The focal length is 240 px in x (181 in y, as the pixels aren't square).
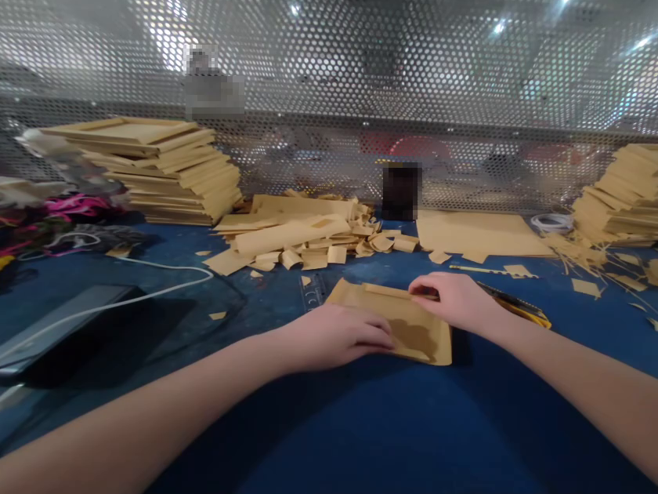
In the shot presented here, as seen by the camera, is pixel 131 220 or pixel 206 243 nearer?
pixel 206 243

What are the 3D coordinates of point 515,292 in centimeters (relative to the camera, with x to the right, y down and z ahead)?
(30.5, 10.2, 35.0)

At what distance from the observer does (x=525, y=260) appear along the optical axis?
1.316ft

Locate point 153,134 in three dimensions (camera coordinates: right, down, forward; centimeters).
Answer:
(-25.9, -22.8, 43.5)

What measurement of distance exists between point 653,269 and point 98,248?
3.304ft

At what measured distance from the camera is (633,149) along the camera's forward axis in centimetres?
31.4

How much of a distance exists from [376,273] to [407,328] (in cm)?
12.9

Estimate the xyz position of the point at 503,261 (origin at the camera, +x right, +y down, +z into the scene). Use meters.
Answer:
(0.329, 0.039, 0.403)

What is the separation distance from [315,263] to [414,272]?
0.175 m

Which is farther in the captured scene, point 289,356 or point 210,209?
point 210,209

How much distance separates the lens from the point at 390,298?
1.195 ft

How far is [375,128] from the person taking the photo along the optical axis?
0.454 meters

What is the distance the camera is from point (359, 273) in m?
0.422

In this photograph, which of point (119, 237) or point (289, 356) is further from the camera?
point (119, 237)

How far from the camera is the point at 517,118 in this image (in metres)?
0.363

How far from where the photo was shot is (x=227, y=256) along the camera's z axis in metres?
0.492

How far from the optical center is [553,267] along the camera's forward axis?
0.376 meters

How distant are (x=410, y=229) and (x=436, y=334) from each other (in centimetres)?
30.4

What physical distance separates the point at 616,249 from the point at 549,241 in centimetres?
14.1

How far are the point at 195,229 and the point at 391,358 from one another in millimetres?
506

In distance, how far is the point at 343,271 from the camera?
0.433 meters
